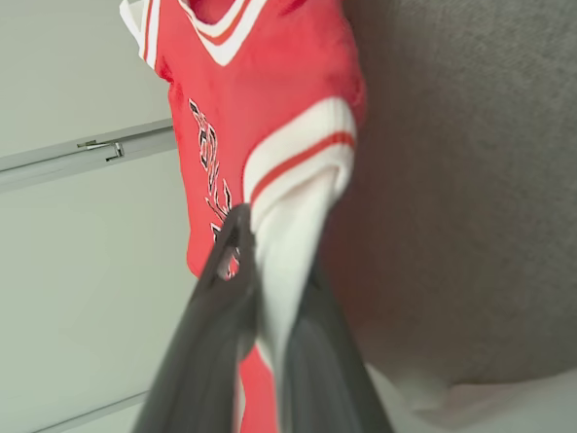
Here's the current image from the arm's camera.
**Farther one, the surface at (543, 114) or the surface at (109, 39)?**
the surface at (109, 39)

**For this image, is the surface at (57, 224) less than 60 cm away from the camera? Reply YES or NO.**
NO

**Need depth of the surface at (497, 245) from the camera.**
around 12.5 cm

